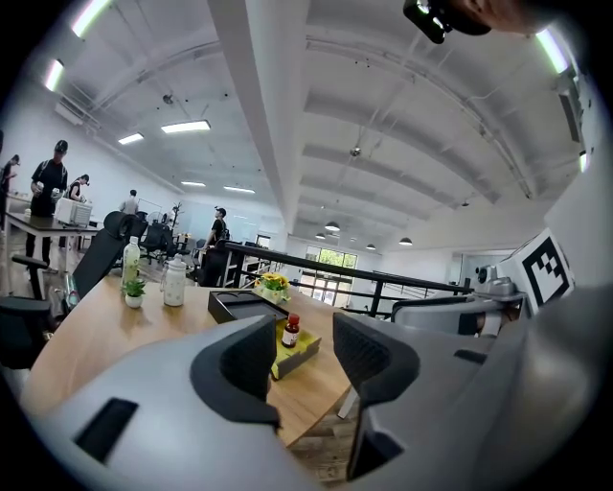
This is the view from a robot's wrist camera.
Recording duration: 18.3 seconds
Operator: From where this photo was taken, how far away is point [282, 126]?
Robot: about 4.9 feet
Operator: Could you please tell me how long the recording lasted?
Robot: 18.3 seconds
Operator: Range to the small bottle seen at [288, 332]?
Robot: about 1.3 feet
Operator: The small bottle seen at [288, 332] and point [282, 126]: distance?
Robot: about 6.8 feet
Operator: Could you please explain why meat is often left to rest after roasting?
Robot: Resting lets the juices settle back into the meat, so it stays moist when sliced.
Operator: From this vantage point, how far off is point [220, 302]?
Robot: about 1.4 feet
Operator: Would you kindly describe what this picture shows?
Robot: A wide-angle view from a gripper shows its jaws over a wooden table with bottles, plants and an open box, in a large white room with several people in the background.
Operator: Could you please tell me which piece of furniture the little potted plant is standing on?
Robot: A wooden table
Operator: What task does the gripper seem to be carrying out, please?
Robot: Picking up or placing a small bottle
